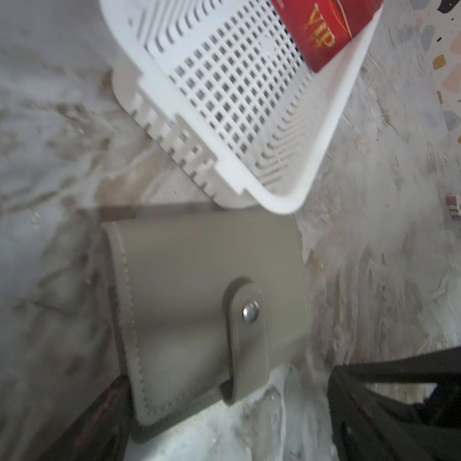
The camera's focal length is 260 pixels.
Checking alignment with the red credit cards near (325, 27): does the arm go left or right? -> Right.
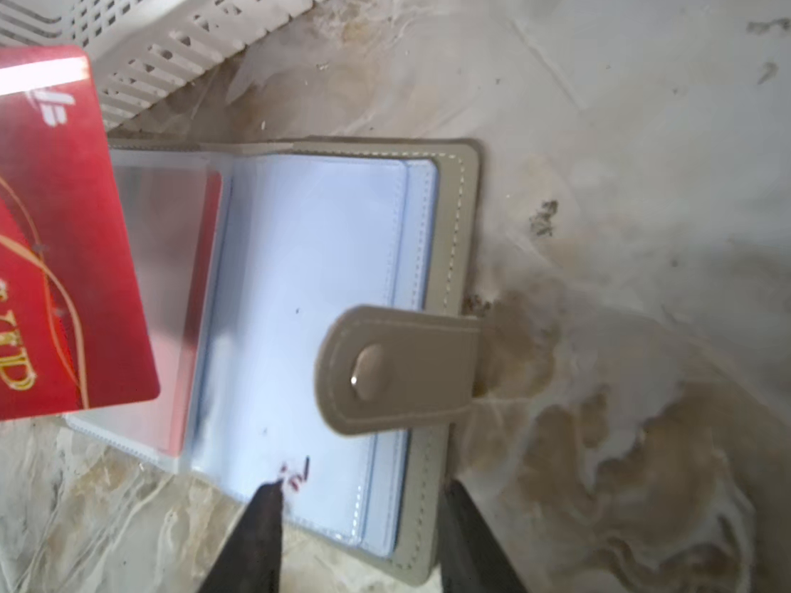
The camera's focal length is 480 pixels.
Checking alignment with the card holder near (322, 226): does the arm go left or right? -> Left.
